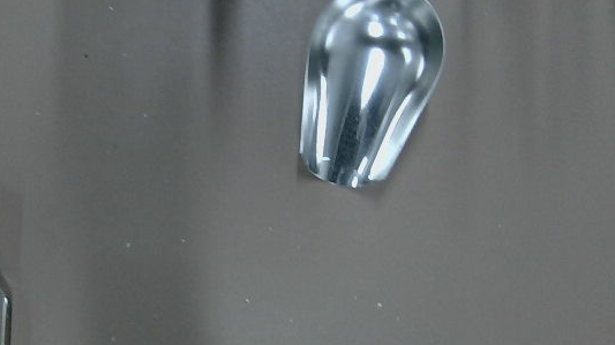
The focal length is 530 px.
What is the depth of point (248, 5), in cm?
42.9
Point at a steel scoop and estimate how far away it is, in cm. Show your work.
Location: (375, 55)
Edge pixels: (311, 42), (441, 64)
Size in the image = sqrt((441 - 311)^2 + (64 - 42)^2) = 132 px
Real size ≈ 9.5 cm
Distance from the camera = focal length * real size / size in the image = 530 * 9.5 / 132 = 38.1 cm
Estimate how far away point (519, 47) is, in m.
0.425
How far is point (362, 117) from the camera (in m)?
0.398
